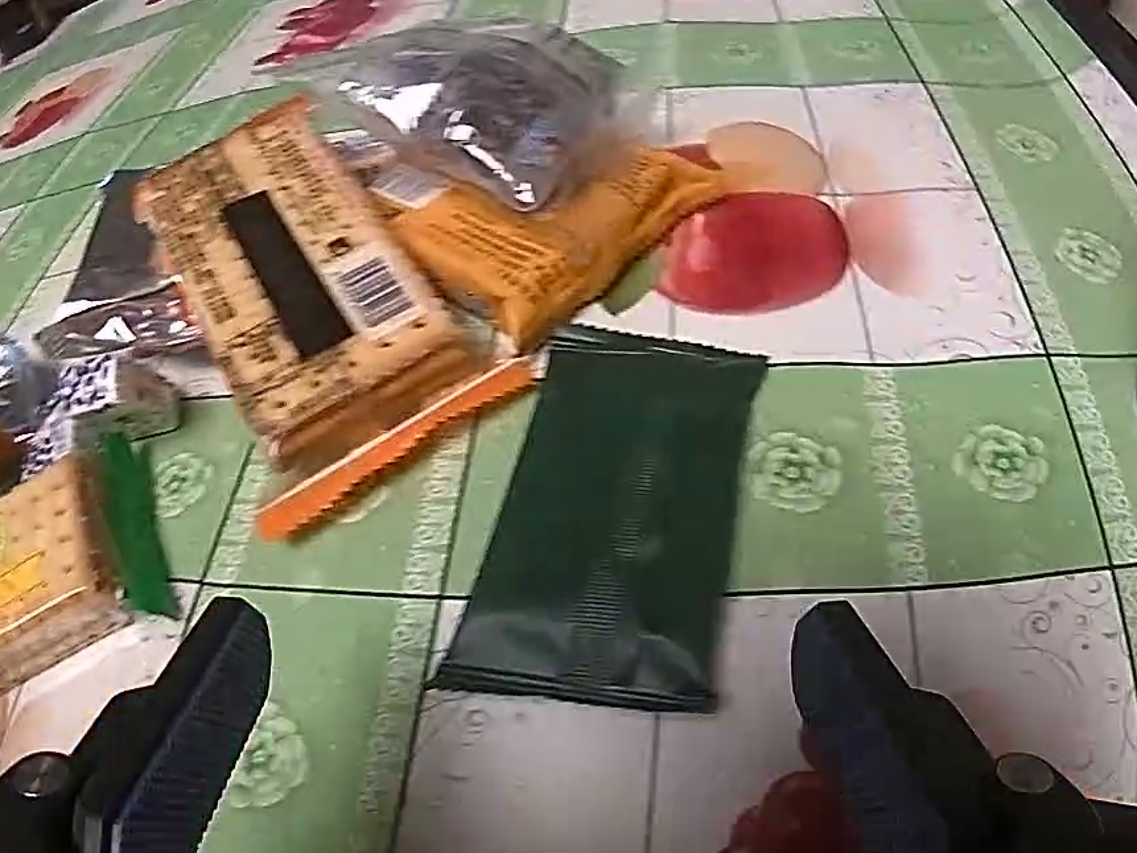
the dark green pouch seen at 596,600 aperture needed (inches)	1.9
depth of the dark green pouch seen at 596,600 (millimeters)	154
